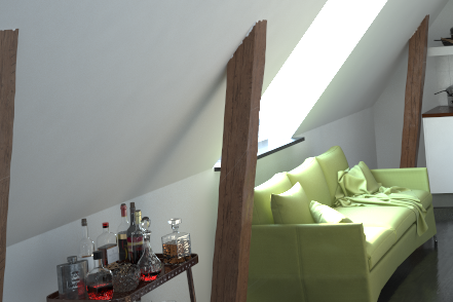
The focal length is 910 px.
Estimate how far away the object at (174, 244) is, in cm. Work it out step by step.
Endpoints: (173, 218), (177, 263)
True span ≈ 22.2 cm
Span in pixels = √((177 − 173)² + (263 − 218)²) = 45 px
Depth = focal length × true span ÷ span in pixels = 910 × 22.2 ÷ 45 = 448.9 cm
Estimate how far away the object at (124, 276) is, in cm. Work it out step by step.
Endpoints: (124, 262), (124, 294)
True span ≈ 14.3 cm
Span in pixels = 294 − 262 = 32 px
Depth = focal length × true span ÷ span in pixels = 910 × 14.3 ÷ 32 = 406.7 cm
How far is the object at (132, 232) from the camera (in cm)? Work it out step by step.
Endpoints: (133, 202), (133, 263)
True span ≈ 29.1 cm
Span in pixels = 263 − 202 = 61 px
Depth = focal length × true span ÷ span in pixels = 910 × 29.1 ÷ 61 = 434.1 cm
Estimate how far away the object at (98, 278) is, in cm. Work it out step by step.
Endpoints: (96, 251), (101, 300)
True span ≈ 21.2 cm
Span in pixels = √((101 − 96)² + (300 − 251)²) = 49 px
Depth = focal length × true span ÷ span in pixels = 910 × 21.2 ÷ 49 = 393.7 cm
